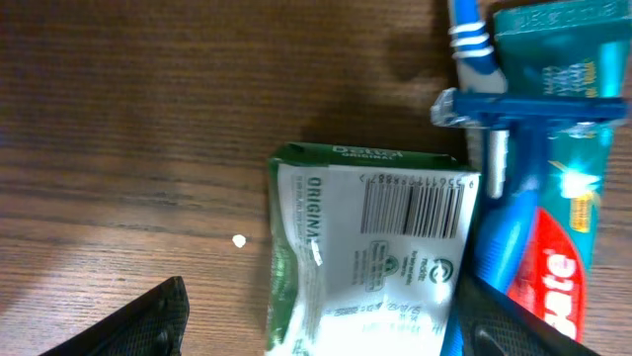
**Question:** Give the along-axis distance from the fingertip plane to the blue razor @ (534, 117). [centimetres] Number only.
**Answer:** 0.6

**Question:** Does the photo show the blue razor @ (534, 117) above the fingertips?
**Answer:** yes

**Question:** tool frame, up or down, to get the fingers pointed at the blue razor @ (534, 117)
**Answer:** up

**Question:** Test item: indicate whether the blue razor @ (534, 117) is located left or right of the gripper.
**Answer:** right

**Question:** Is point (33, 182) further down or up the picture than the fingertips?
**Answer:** up

